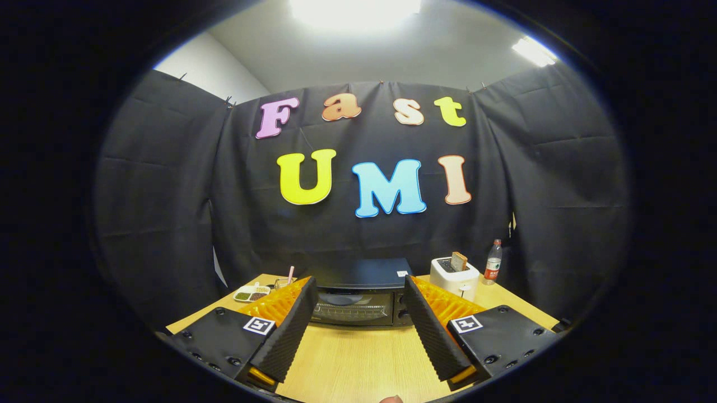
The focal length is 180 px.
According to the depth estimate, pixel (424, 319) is 79 millimeters from the camera.
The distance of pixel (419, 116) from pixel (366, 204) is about 646 millimeters.
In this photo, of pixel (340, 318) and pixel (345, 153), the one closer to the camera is pixel (340, 318).
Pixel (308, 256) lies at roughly 823 millimeters from the camera.
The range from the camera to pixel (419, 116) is 874 millimeters.
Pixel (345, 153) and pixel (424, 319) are 867 millimeters apart.
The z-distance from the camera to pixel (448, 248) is 846 millimeters.
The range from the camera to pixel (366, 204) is 843 millimeters.
